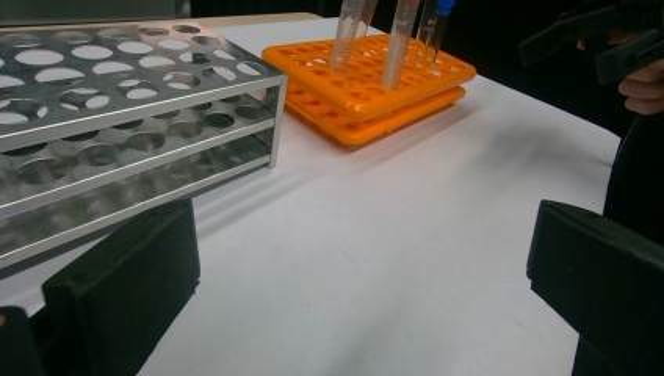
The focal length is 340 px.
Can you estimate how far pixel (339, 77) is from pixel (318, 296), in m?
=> 0.191 m
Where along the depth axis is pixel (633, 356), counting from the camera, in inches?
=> 2.4 in
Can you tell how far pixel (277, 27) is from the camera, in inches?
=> 20.6 in
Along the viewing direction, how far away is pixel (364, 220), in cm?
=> 23.7 cm
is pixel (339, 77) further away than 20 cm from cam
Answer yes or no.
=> Yes
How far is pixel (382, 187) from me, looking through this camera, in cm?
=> 27.2 cm
